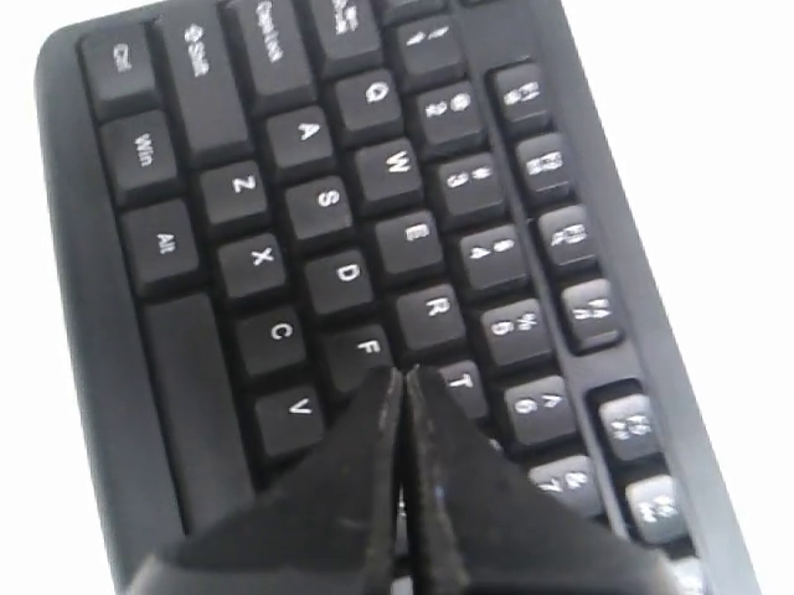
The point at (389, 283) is 0.02m above the work surface.
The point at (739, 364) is 0.00m above the work surface.
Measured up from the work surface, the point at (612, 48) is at 0.00m.
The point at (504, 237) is 0.02m above the work surface.
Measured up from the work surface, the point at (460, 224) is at 0.02m.
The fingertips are 0.04m off the work surface.
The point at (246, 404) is 0.02m above the work surface.
